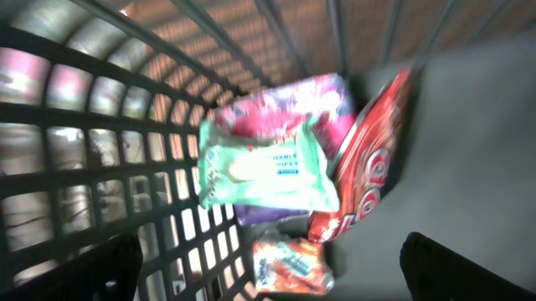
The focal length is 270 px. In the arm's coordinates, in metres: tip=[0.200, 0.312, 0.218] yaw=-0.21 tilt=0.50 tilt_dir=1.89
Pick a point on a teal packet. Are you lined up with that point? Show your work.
Teal packet: at (257, 172)
Where the gripper would land: (309, 191)
Gap right in the image ~ -0.042 m
Gap up in the image ~ 0.014 m
Image right, in the arm's axes = (cos(yaw), sin(yaw)) = (cos(-0.21), sin(-0.21)) = (0.978, -0.208)
Image up, in the arm's axes = (-sin(yaw), cos(yaw)) = (0.208, 0.978)
Move = gap right * image right + gap up * image up = -0.042 * (0.978, -0.208) + 0.014 * (0.208, 0.978) = (-0.038, 0.022) m
Goal = tip + move = (0.200, 0.312) + (-0.038, 0.022) = (0.162, 0.334) m
Length of the move = sqrt((-0.038)**2 + 0.022**2) = 0.044 m
Lined up (within 0.02 m)? 0.044 >= 0.02, so no
